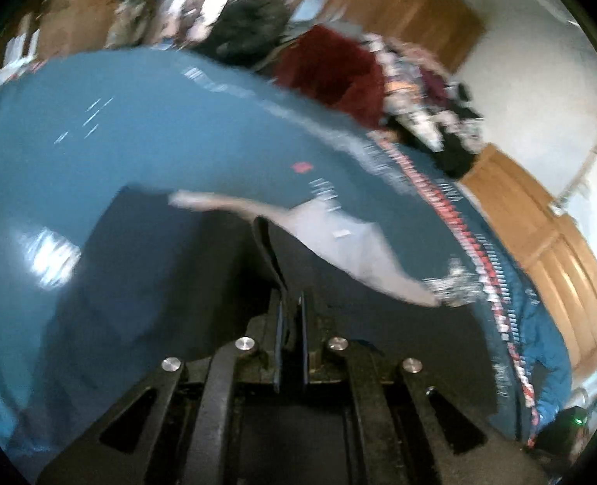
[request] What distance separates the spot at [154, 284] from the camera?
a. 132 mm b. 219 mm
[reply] a
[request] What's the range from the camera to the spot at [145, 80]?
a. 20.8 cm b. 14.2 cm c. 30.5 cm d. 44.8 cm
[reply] c
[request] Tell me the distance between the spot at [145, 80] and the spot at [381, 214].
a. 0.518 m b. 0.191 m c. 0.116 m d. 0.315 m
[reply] a
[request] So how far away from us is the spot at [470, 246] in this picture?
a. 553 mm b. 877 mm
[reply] a
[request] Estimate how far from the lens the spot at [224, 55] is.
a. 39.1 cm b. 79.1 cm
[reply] b
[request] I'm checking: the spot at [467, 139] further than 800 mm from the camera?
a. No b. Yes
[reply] b
